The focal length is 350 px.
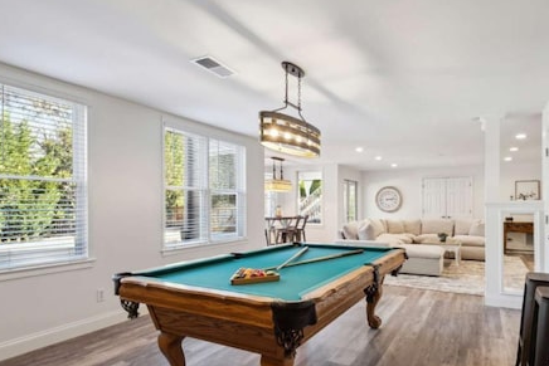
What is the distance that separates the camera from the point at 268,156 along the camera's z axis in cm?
806

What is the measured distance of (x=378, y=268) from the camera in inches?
101

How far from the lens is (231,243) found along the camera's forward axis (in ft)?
17.5

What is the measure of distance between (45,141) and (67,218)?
2.41 feet

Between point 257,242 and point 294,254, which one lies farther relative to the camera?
point 257,242

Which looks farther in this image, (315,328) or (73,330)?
(73,330)

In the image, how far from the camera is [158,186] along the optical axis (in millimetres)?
4328

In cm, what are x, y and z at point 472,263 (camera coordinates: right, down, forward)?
(436, 179, 735)

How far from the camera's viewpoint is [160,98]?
394 cm

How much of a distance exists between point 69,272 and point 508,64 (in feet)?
14.3

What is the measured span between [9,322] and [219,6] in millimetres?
3022

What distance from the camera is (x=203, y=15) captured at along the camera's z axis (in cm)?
226

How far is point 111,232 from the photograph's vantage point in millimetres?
3797

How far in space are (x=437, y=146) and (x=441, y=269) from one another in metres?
2.42

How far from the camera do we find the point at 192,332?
6.79 ft

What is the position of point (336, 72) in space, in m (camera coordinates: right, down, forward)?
(0.55, -0.95, 3.12)

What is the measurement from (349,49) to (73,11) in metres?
1.83

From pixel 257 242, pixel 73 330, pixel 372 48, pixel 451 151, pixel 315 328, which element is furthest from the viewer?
pixel 451 151

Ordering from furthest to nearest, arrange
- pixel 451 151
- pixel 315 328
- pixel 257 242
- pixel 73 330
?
pixel 451 151 > pixel 257 242 > pixel 73 330 > pixel 315 328

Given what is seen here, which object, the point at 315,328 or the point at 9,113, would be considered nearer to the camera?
the point at 315,328

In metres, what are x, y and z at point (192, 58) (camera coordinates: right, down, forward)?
(-0.64, -0.96, 2.87)

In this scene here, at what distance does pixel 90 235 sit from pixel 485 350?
3.90 m

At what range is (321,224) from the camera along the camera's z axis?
372 inches
